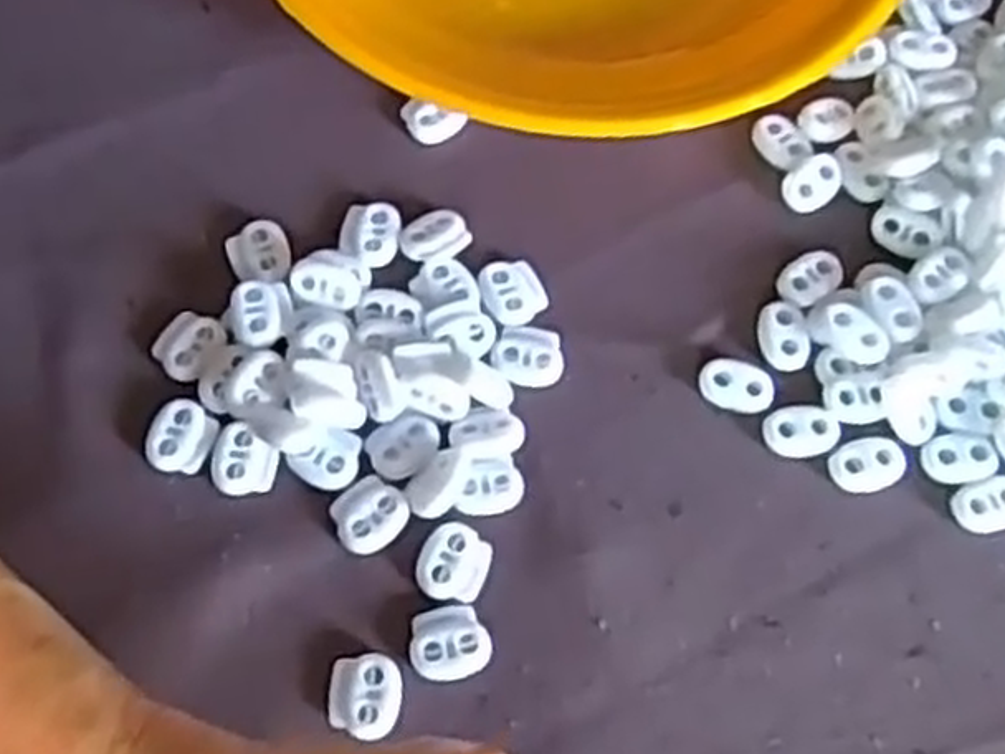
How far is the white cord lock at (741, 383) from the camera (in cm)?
38.3
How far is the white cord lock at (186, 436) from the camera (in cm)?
37.3
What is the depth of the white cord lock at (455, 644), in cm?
35.0
